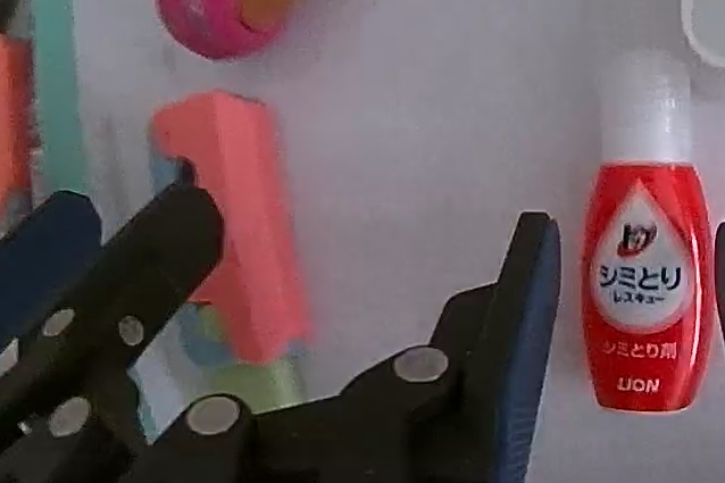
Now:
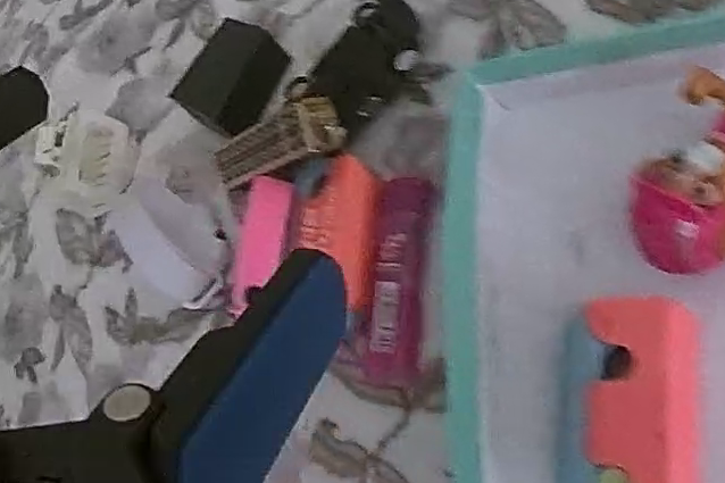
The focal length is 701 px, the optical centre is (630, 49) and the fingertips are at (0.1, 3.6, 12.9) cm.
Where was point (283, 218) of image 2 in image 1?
out of view
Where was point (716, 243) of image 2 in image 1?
[236, 12]
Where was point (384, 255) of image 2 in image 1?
[30, 121]
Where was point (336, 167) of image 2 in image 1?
out of view
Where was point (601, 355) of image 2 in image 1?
[177, 173]
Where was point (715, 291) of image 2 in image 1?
[286, 70]
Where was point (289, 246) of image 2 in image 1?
out of view
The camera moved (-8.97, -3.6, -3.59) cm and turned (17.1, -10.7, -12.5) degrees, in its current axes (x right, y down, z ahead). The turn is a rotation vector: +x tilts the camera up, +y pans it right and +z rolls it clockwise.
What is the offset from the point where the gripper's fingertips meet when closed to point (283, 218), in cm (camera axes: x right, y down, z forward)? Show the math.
Match in image 1: out of view, so can't triangulate
Estimated depth: about 22.5 cm
Right of the camera: about -12.5 cm
Down from the camera: about 6.1 cm
From the fingertips = (right, down, depth) - fingertips = (-12.5, 6.1, 22.5) - (0.1, 3.6, 12.9) = (-12.6, 2.5, 9.6) cm
Between the fingers? no
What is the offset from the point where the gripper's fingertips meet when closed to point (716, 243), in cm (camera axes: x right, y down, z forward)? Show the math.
Match in image 1: (236, 12)
Lens distortion: too large to triangulate
Estimated depth: about 19.6 cm
Right of the camera: about 2.5 cm
Down from the camera: about 5.6 cm
From the fingertips = (right, down, depth) - fingertips = (2.5, 5.6, 19.6) - (0.1, 3.6, 12.9) = (2.4, 2.0, 6.7) cm
Between the fingers? no
